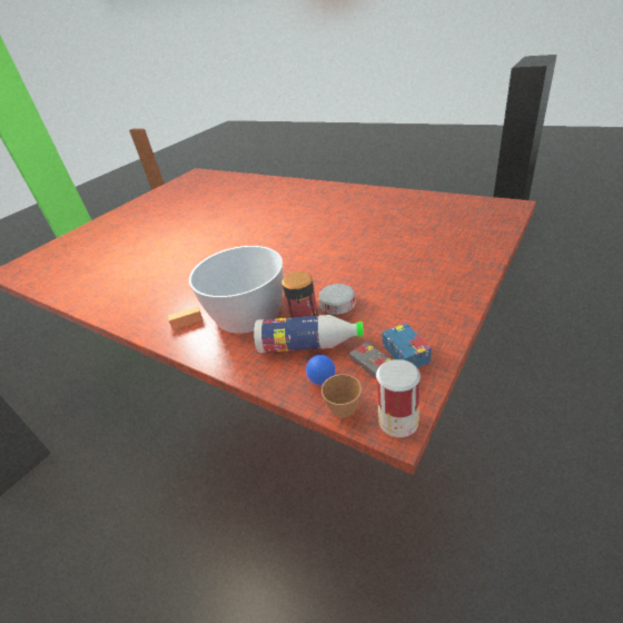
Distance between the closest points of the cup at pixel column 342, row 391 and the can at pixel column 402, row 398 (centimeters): 3.3 cm
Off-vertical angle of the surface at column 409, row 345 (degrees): 90°
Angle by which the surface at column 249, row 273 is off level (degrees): 76°
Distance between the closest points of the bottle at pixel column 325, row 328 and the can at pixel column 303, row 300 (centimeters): 1.1 cm
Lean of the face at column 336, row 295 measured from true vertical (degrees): 90°
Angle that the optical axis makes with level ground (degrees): 37°
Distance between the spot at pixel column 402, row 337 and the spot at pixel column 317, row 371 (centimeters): 18.5 cm
